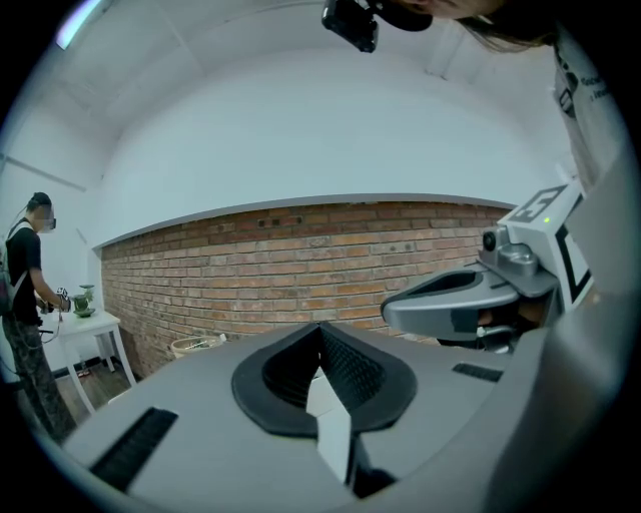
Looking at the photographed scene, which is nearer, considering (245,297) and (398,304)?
(398,304)

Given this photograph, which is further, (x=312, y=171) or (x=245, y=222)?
(x=245, y=222)

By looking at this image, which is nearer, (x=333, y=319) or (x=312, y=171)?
(x=312, y=171)

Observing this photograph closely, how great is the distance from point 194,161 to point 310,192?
710mm

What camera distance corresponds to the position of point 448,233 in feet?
2.241

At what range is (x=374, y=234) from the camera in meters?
0.701

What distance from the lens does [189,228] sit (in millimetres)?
751

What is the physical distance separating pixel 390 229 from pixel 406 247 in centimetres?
12.2

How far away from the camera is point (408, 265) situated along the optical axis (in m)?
0.680

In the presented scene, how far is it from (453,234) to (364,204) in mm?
555

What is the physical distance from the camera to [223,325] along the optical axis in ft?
2.280

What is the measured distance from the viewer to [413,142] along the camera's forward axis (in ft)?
1.873

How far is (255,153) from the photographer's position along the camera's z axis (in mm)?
604

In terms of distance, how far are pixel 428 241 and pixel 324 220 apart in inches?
21.97

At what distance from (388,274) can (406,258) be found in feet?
0.414

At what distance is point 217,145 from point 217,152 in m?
0.054

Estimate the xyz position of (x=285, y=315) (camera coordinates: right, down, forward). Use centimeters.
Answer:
(-14.8, 29.7, 68.7)

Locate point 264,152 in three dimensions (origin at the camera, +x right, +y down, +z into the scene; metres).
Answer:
(-0.240, -0.465, 0.602)

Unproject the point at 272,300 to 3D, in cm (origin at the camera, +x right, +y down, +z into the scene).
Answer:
(-21.2, 22.6, 69.6)

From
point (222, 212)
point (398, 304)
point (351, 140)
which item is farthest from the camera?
point (222, 212)

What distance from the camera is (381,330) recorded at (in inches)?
25.92

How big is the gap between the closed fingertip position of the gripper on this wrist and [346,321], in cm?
63.6

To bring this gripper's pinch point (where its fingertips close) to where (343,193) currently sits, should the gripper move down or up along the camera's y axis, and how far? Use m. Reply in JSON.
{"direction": "up", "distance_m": 0.293}

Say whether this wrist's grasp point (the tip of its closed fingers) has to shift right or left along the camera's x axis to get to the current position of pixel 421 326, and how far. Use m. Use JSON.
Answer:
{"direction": "right", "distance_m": 0.070}

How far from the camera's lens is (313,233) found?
714 millimetres

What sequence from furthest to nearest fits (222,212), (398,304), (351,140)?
(222,212) > (351,140) > (398,304)

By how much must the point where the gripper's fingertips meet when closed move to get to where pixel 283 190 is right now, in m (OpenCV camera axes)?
(-0.143, -0.311, 0.477)
